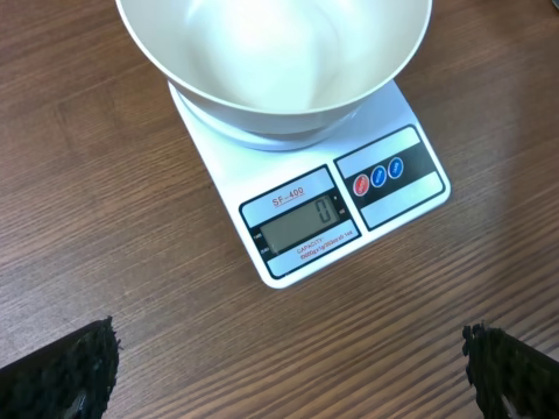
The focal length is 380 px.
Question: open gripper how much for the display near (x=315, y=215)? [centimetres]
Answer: 1.9 centimetres wide.

